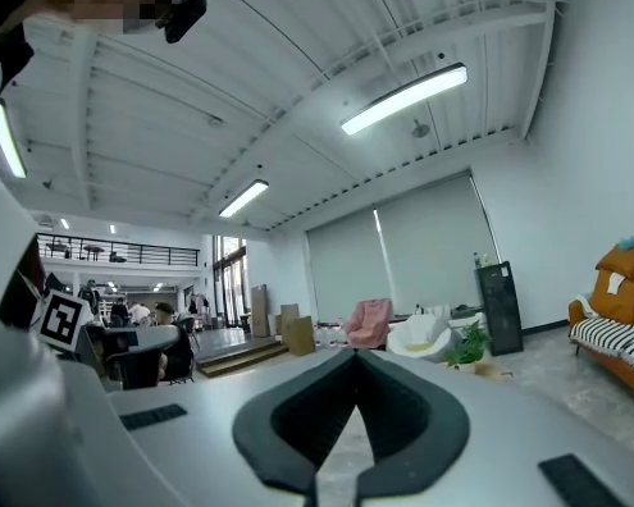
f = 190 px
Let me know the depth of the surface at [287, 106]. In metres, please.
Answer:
Around 1.694 metres
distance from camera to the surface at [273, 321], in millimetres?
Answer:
Around 4638 millimetres
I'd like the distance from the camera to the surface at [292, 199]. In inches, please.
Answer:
Around 141.8 inches
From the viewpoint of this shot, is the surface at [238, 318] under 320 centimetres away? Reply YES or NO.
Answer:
NO
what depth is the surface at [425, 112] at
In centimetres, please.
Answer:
Around 173.1 centimetres
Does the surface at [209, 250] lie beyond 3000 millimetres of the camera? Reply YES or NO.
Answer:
YES
